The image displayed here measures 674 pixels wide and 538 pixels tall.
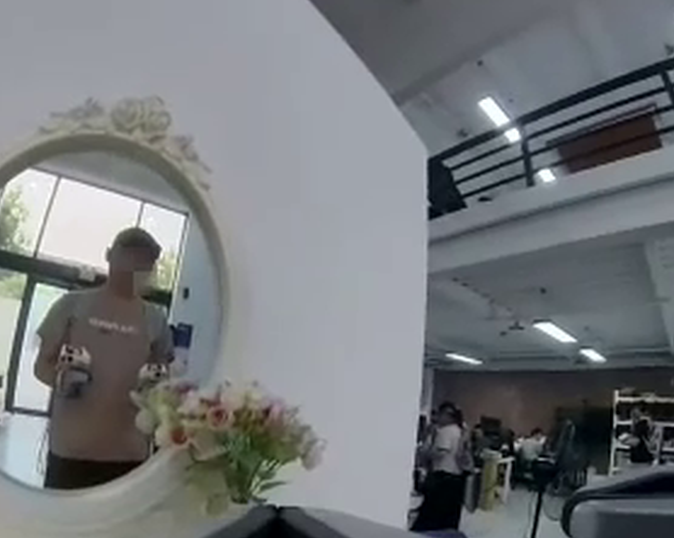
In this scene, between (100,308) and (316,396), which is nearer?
(100,308)

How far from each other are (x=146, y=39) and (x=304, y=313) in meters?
0.636

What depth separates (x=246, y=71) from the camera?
767mm

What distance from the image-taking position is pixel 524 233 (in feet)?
9.167

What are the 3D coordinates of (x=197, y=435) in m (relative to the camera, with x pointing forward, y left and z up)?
(0.412, 0.176, -0.212)

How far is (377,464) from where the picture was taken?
2.667ft

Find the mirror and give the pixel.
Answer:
[78,318]

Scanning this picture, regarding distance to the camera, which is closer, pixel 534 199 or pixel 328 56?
pixel 328 56

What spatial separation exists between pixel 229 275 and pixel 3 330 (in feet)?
1.209

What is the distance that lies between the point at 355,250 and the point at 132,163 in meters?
0.525

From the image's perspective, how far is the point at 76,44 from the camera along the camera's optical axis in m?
0.521

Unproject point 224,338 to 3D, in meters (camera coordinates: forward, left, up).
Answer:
(0.584, 0.188, -0.114)

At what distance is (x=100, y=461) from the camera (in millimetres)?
418

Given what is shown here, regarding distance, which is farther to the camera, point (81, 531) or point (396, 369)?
point (396, 369)

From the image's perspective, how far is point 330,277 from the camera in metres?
0.812

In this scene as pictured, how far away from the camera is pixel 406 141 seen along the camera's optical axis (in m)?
1.183

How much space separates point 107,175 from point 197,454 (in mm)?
468

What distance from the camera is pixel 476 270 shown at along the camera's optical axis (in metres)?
3.463
